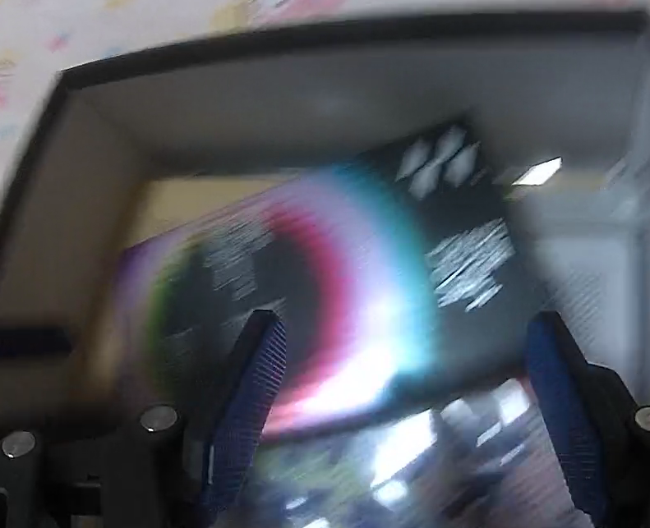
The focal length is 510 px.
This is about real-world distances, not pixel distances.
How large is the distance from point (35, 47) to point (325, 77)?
435mm

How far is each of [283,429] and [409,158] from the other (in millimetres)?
114

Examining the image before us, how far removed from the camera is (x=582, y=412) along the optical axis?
78 millimetres

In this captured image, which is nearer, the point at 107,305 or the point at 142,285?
the point at 142,285

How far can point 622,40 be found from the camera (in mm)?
137

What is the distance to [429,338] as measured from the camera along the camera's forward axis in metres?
0.17

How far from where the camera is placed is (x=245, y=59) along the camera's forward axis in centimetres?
20.1

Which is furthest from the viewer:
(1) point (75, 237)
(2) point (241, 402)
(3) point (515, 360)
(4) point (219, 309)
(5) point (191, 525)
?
(1) point (75, 237)

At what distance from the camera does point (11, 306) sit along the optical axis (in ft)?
0.77

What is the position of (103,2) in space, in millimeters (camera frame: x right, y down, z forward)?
(-240, -255, 435)

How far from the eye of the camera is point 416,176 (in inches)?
7.37

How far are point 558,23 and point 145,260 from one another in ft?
0.65

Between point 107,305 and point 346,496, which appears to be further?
point 107,305

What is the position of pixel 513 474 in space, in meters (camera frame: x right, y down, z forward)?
(0.061, 0.074, 0.155)

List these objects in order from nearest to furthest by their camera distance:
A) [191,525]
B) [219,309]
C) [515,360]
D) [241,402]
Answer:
[191,525] < [241,402] < [515,360] < [219,309]

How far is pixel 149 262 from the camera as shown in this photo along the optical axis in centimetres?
22.5

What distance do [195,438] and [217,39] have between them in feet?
0.57

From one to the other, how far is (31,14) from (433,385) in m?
0.60

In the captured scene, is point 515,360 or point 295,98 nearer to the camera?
point 515,360

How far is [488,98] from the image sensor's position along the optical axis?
188mm

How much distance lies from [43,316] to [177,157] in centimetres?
12.6

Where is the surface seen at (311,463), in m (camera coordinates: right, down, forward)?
(-0.007, 0.078, 0.187)

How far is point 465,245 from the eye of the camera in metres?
0.17
